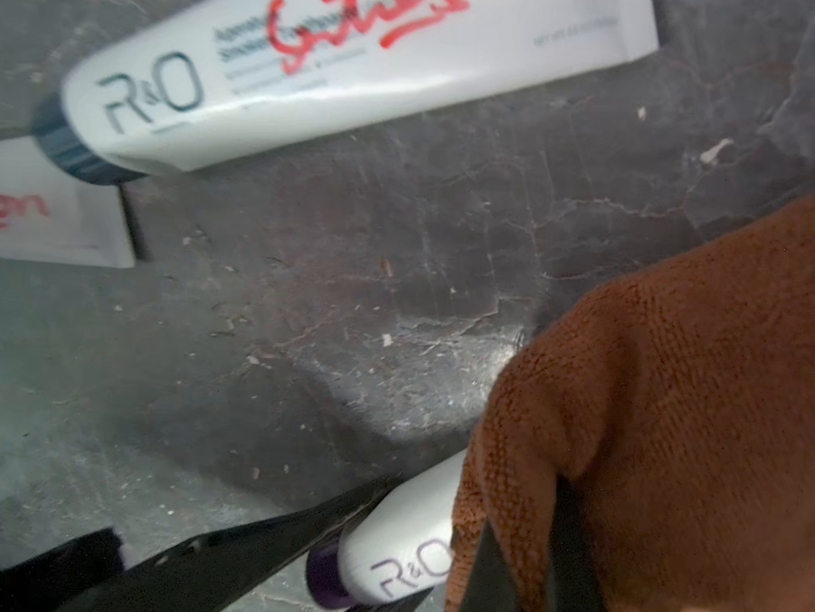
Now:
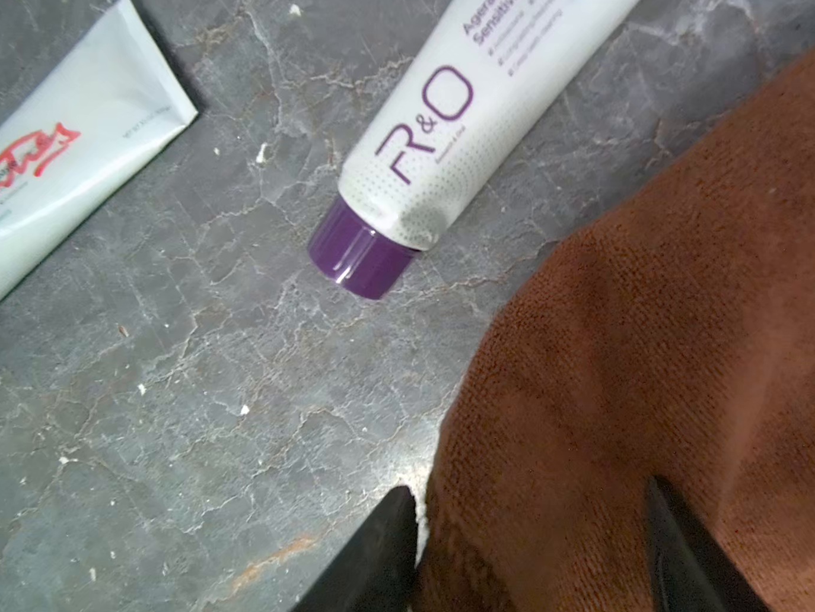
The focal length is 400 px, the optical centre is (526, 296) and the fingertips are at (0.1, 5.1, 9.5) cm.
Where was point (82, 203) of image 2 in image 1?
[424, 107]
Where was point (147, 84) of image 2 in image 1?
out of view
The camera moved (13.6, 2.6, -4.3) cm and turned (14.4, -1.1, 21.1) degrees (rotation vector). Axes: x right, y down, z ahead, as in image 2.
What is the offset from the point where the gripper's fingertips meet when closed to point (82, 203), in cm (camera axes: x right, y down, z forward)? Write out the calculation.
Same point in image 1: (424, 107)
Lens distortion: small
Without the rotation = (424, 107) rotated by (-14.4, 1.1, -21.1) degrees = (400, 261)
Disparity in x = 400 − 82 = 318 px
Pixels from centre = 400 − 526 = -126 px
Depth = (focal length × move right − pixels from centre × move ahead) ÷ disparity = (400 × 13.6 − (-126) × (-4.3)) ÷ 318 = (5440 − 541.8) ÷ 318 = 4898.2 ÷ 318 = 15.4 cm
Right of the camera ≈ -17.2 cm
Down from the camera ≈ -3.3 cm
From the fingertips = (right, down, depth) − fingertips = (-17.2, -3.3, 15.4) − (0.1, 5.1, 9.5) = (-17.3, -8.4, 5.9) cm
Between the fingers? no
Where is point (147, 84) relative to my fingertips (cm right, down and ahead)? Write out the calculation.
Same point in image 1: out of view, so can't triangulate
Depth by eye ≈ 14.7 cm
Right of the camera ≈ -14.0 cm
Down from the camera ≈ -7.3 cm
From the fingertips = (right, down, depth) − fingertips = (-14.0, -7.3, 14.7) − (0.1, 5.1, 9.5) = (-14.1, -12.4, 5.2) cm
Between the fingers? no
